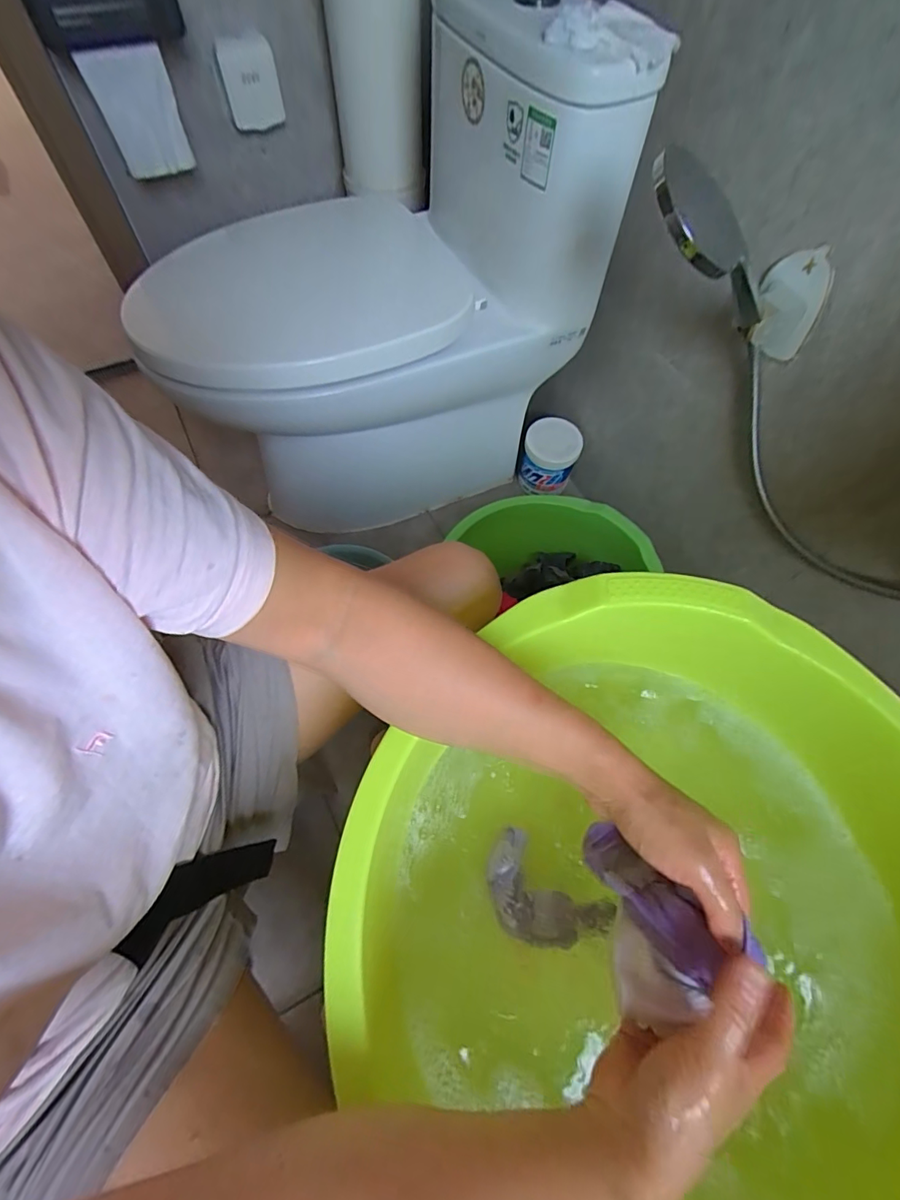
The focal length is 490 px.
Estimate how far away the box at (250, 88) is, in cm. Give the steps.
Endpoints: (240, 35), (261, 133)
Physical size ≈ 17.5 cm
Size in pixels = sqrt((261 - 240)^2 + (133 - 35)^2) = 100 px
Distance from the camera = focal length * physical size / size in pixels = 490 * 17.5 / 100 = 85.8 cm
